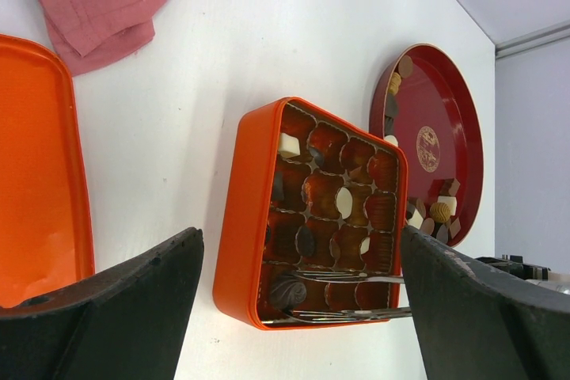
Which direction should the gripper move sideways to line up with the orange lid seen at (27,227)?
A: left
B: right
Answer:
A
Which sideways direction is toward the dark chocolate seen at (288,288) for the gripper, left or right?
A: left
B: right
Answer:
A
On screen, must the dark chocolate seen at (288,288) move down or up to reach the orange lid seen at (27,227)?
A: down
B: up
Answer:
B
